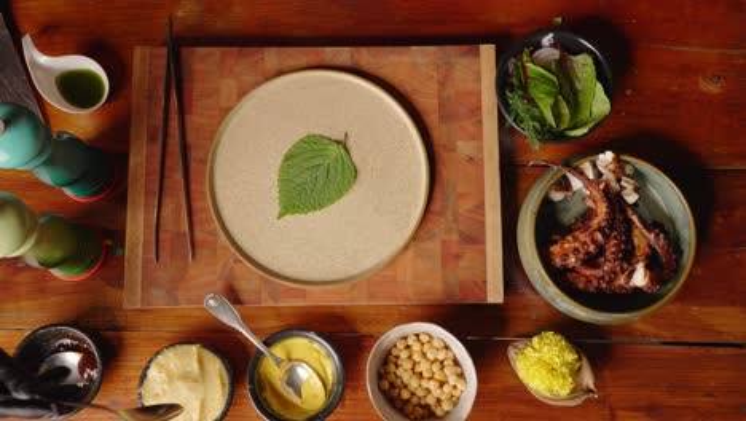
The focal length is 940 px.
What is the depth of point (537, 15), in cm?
121.9
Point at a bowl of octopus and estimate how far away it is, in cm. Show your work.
Location: (606, 238)
Endpoints: (522, 209), (691, 267)
Apparent span = sqrt((691 - 522)**2 + (267 - 209)**2) = 179 px
Physical span ~ 21.0 cm
Distance = focal length * physical span / apparent span = 940 * 21.0 / 179 = 110.3 cm
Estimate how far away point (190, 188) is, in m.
1.140
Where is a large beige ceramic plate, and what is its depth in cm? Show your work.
Location: (333, 225)
Endpoints: (209, 184), (427, 173)
Apparent span = sqrt((427 - 209)**2 + (184 - 173)**2) = 218 px
Physical span ~ 26.6 cm
Distance = focal length * physical span / apparent span = 940 * 26.6 / 218 = 114.7 cm
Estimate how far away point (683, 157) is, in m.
1.185
